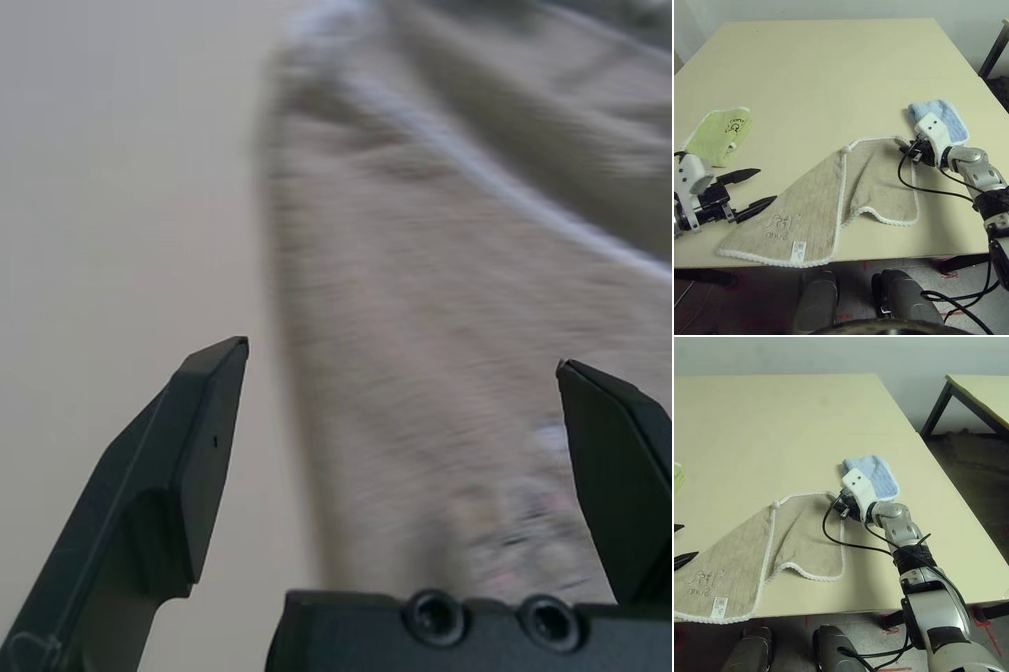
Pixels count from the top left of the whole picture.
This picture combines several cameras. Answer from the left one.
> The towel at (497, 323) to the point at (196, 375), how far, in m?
0.167 m.
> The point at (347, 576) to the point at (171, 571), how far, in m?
0.126 m.
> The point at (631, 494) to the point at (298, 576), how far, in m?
0.139 m.
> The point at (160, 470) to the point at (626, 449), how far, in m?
0.077 m.
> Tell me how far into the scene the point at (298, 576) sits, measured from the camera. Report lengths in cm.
19.9 cm.
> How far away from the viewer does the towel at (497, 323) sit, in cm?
23.9 cm.
